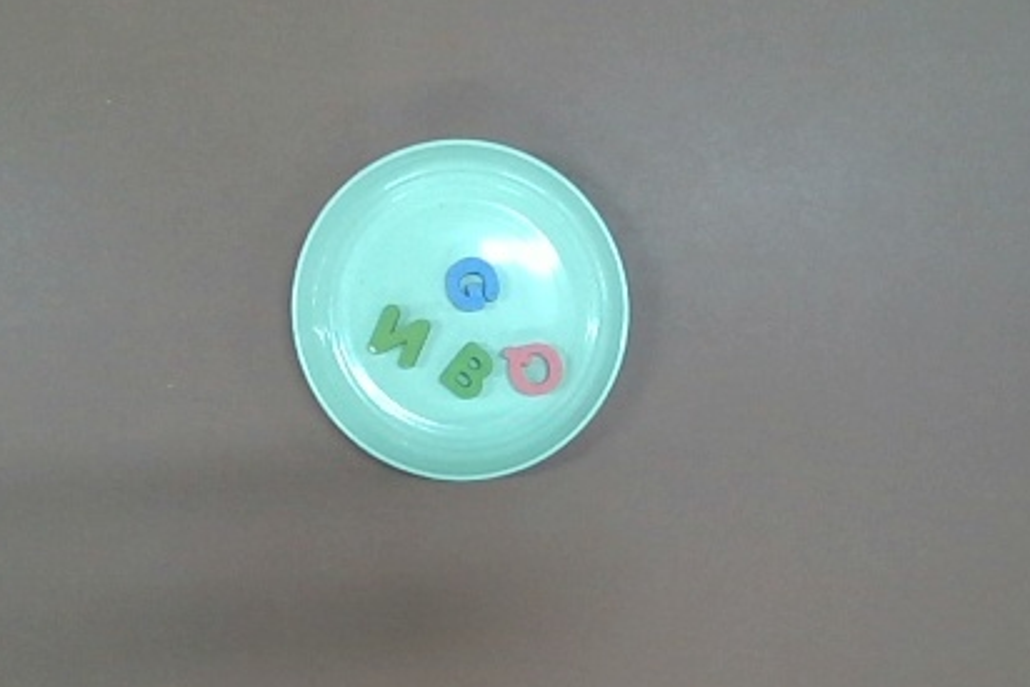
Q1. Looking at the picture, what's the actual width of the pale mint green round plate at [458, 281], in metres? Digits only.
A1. 0.198

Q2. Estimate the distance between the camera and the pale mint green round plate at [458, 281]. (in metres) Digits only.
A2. 0.585

